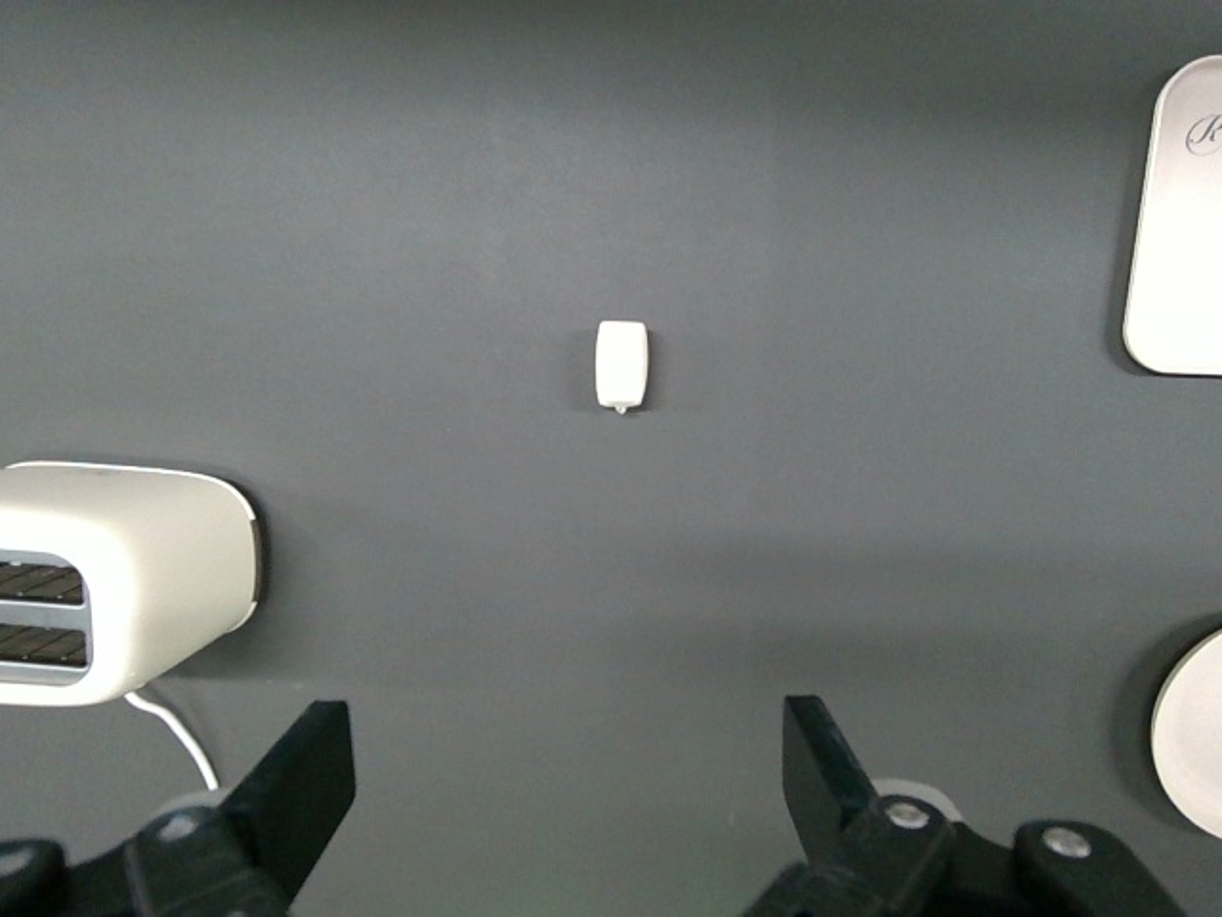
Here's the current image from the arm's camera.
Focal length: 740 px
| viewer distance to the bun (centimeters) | 54 |
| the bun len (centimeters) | 7 |
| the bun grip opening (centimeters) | 4 |
